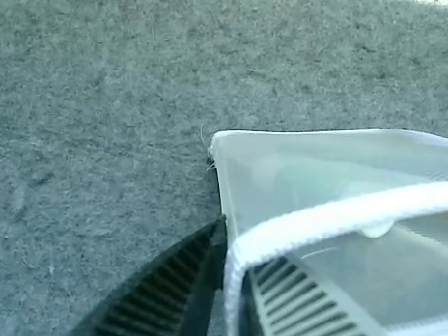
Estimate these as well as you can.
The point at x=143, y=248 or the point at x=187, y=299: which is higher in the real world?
The point at x=187, y=299
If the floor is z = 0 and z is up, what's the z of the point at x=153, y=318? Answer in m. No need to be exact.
Around 0.20 m
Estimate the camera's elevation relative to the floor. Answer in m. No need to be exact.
Around 0.29 m
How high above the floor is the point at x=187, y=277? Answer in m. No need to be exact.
Around 0.18 m
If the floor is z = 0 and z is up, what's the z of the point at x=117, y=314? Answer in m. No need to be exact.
Around 0.20 m
